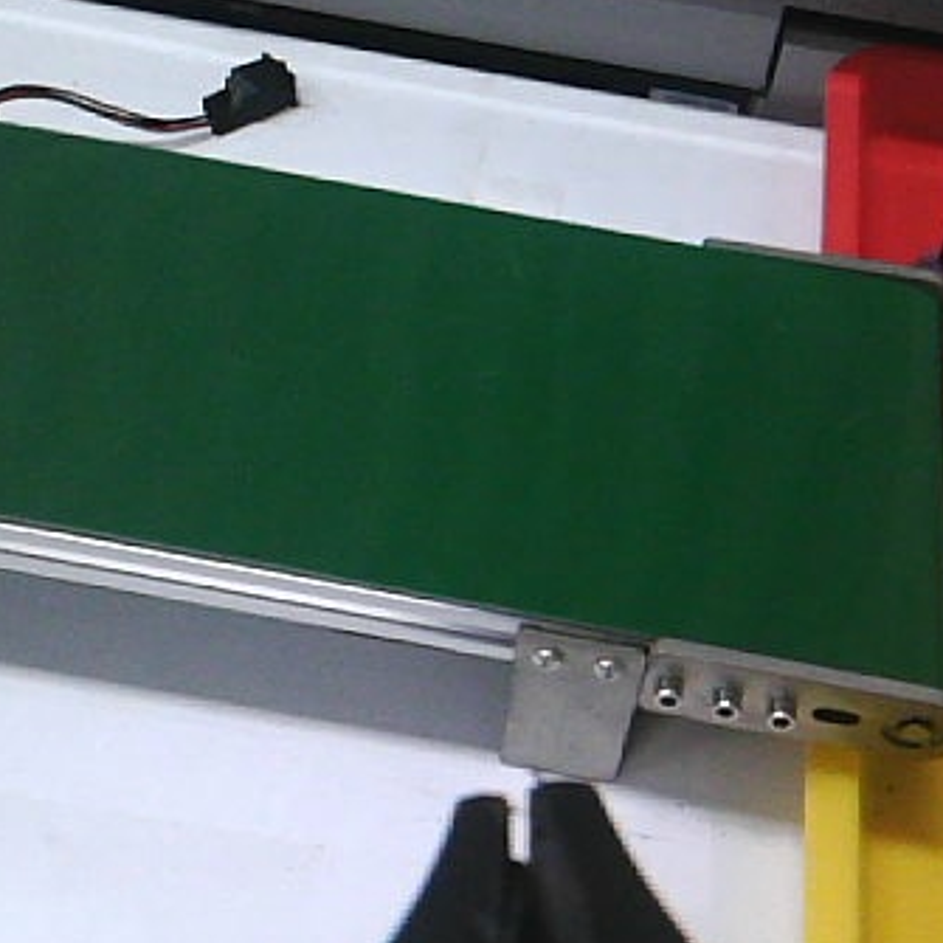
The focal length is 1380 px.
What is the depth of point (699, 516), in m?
0.37
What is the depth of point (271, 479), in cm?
36.3
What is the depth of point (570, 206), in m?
0.55
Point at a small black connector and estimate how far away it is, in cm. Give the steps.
Position in the image: (257, 88)
Opposite edges: (206, 112), (291, 74)
Span in pixels = sqrt((291 - 206)^2 + (112 - 74)^2) = 93 px
Actual span ≈ 3.8 cm
Distance from the camera = focal length * actual span / span in pixels = 1380 * 3.8 / 93 = 56.4 cm
